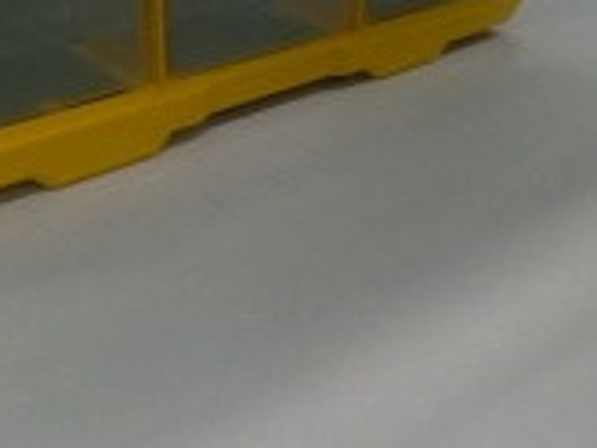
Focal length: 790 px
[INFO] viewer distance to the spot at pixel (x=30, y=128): 11.5 inches.
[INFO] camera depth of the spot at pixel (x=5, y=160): 11.2 inches.
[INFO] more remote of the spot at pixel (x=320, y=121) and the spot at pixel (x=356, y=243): The spot at pixel (x=320, y=121).
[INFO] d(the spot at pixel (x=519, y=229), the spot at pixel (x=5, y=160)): 7.7 inches.
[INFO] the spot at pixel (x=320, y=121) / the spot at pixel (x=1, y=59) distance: 6.1 inches.
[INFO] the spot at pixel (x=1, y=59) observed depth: 10.9 inches.
